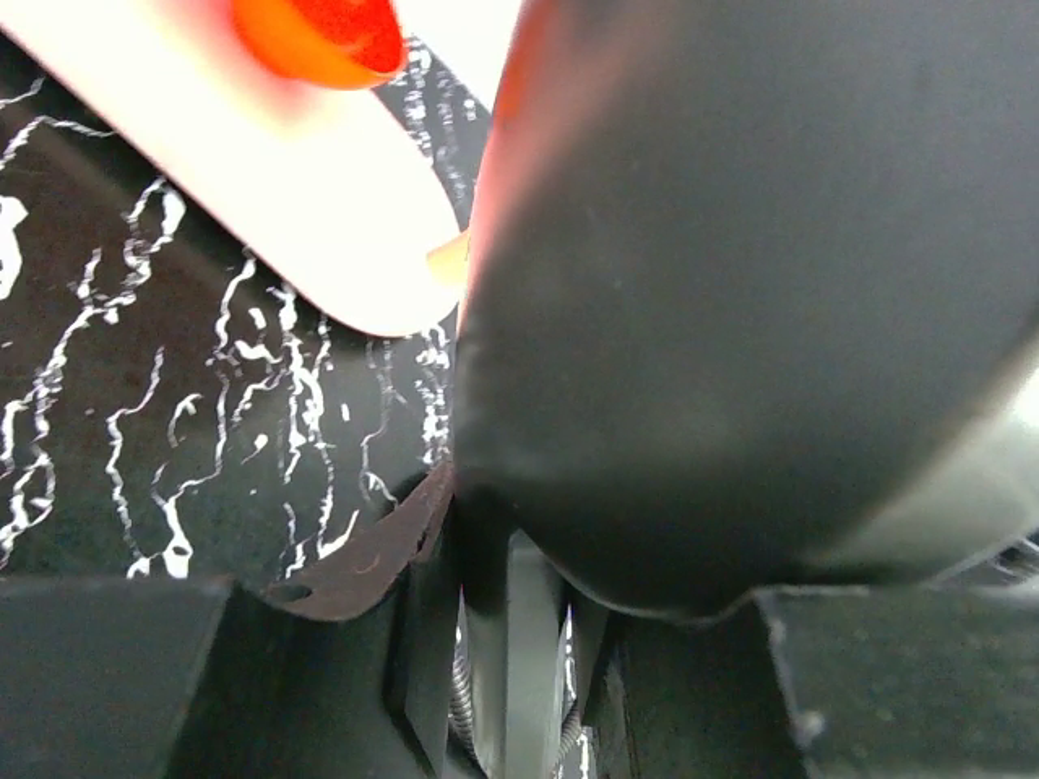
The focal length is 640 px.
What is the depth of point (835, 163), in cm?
4.8
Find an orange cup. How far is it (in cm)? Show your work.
Pixel: (369, 47)
Edge pixels: (245, 44), (405, 44)
Span in pixels = 405 - 245 = 160 px
Real span: about 9.0 cm
Depth = focal length * real span / span in pixels = 640 * 9.0 / 160 = 36.0 cm
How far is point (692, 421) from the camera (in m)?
0.058
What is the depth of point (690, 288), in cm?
5.7
